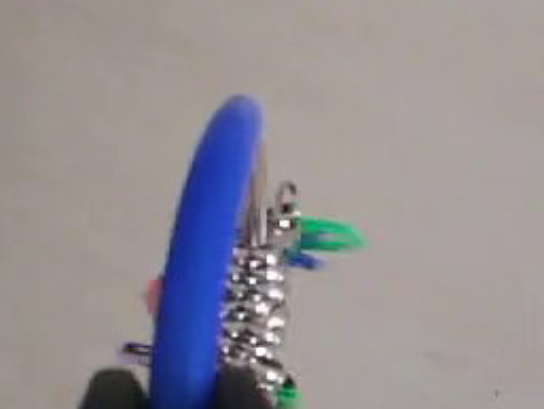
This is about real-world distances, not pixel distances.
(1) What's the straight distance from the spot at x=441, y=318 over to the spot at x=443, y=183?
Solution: roughly 2.1 inches
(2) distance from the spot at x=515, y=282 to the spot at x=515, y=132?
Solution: roughly 2.3 inches
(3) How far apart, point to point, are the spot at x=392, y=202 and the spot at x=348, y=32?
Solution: roughly 2.9 inches
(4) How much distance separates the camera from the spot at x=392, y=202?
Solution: roughly 16.2 inches
